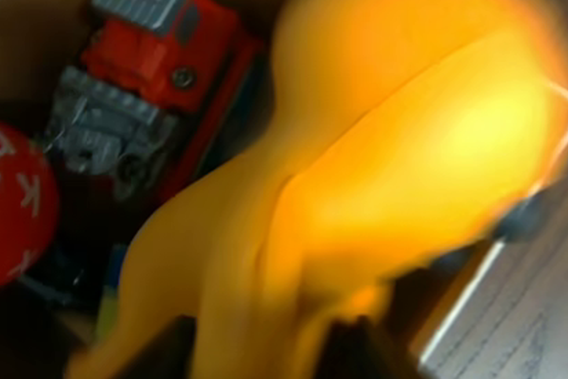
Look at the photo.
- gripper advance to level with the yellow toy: 1.7 cm
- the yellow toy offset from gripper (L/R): 3.1 cm to the right
